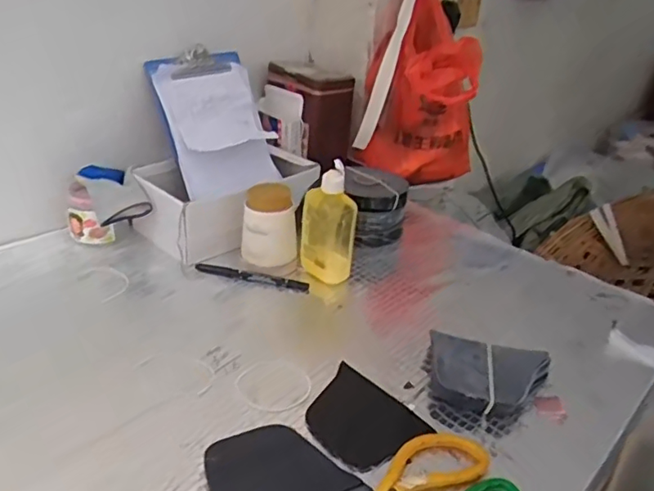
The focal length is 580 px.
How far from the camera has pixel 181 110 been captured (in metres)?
0.807

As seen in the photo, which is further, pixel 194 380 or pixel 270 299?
pixel 270 299

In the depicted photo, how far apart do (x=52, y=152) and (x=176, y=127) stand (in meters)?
0.180

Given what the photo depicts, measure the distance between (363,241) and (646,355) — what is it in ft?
1.202

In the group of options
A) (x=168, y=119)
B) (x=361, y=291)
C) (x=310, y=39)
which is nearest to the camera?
(x=361, y=291)

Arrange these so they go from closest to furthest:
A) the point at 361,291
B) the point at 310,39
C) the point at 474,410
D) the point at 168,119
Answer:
1. the point at 474,410
2. the point at 361,291
3. the point at 168,119
4. the point at 310,39

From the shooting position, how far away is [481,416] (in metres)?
0.544

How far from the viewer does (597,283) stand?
2.498 ft

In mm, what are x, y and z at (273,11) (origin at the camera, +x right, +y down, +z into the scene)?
(-96, -418, 1042)

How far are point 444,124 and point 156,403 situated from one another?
0.619 meters

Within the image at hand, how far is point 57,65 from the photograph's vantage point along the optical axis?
0.789 metres

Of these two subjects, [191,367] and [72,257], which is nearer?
[191,367]

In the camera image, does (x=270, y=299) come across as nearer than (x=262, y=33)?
Yes

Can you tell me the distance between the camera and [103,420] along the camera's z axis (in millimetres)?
506

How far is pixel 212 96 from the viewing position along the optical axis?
0.841 metres

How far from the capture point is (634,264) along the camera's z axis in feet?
4.773

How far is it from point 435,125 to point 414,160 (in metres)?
0.064

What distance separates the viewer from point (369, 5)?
0.918 m

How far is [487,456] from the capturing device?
500 millimetres

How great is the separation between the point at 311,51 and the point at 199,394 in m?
0.676

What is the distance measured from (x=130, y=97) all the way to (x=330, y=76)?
29.5 cm

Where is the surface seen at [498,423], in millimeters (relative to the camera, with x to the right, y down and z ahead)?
(160, 166, 545)

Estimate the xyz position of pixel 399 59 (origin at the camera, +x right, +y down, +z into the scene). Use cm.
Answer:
(11.1, -28.4, 89.0)
